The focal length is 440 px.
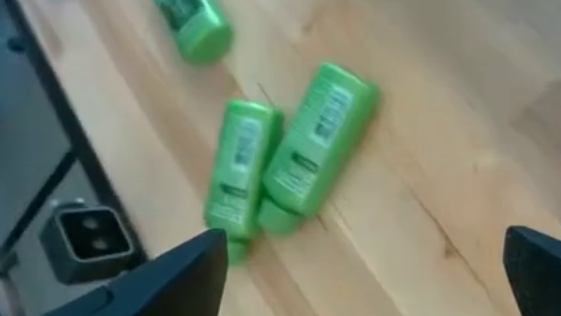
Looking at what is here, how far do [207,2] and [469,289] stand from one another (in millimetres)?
232

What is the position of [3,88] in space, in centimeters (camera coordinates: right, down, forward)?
(-132.1, -33.0, 229.7)

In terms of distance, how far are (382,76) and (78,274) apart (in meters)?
0.235

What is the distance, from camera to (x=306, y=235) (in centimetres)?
26.1

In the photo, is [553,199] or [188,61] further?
[188,61]

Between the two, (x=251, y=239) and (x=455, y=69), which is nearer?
(x=455, y=69)

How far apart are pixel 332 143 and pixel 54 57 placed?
317 mm

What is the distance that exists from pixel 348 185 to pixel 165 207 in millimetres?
150

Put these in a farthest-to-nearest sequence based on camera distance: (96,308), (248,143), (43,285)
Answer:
(43,285) > (248,143) > (96,308)

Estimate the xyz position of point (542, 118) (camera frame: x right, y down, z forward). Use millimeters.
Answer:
(123, -19, 193)

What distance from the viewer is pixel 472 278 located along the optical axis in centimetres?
20.5

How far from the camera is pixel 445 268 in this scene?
0.213 m

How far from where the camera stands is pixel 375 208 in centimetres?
23.8

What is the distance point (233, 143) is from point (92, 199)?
0.176m

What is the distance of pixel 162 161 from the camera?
338 millimetres

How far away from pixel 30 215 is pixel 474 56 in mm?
2231

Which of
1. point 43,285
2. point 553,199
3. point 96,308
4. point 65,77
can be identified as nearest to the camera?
point 96,308

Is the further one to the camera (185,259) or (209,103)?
(209,103)

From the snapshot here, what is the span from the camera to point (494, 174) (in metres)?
0.203

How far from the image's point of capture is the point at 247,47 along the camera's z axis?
299mm

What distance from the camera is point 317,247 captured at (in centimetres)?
25.7

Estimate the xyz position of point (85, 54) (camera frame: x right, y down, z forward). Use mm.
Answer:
(-165, -88, 403)

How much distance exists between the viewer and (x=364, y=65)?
0.815ft
